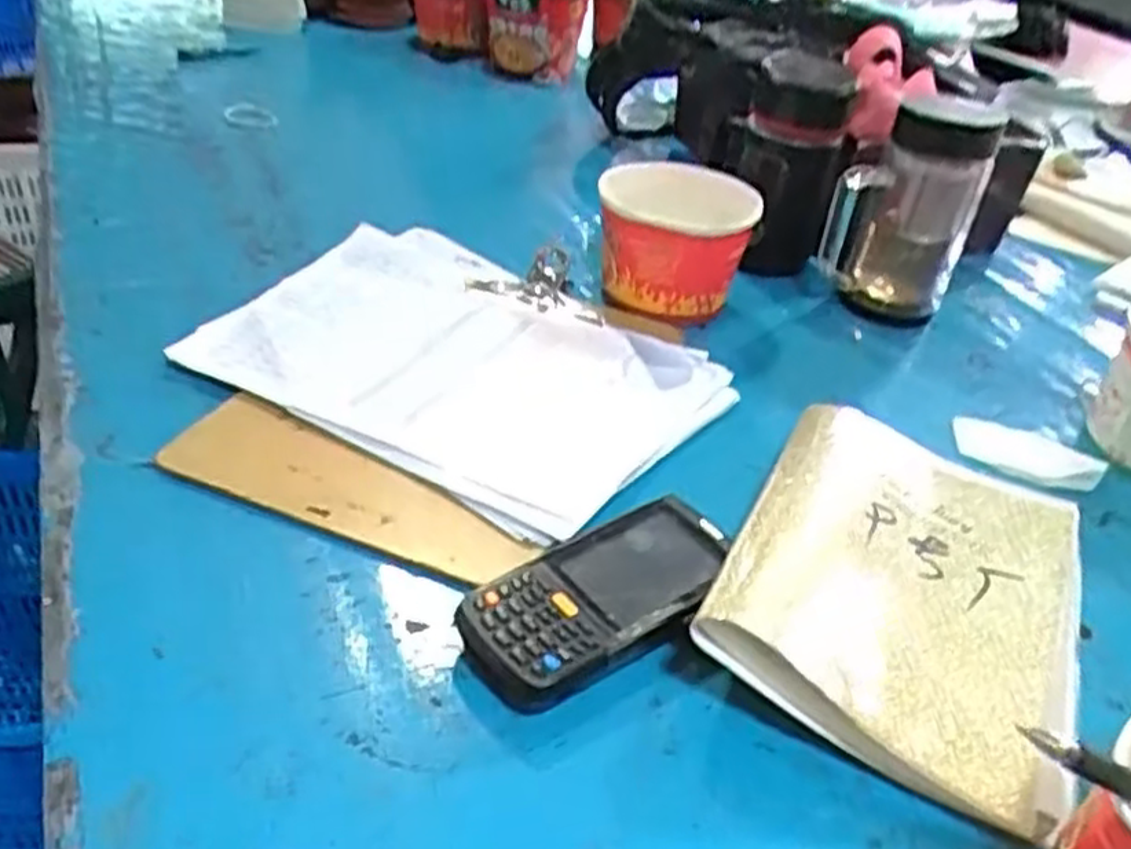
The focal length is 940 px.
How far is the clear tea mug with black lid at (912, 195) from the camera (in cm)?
71.1
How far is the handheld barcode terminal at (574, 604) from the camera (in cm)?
46.6
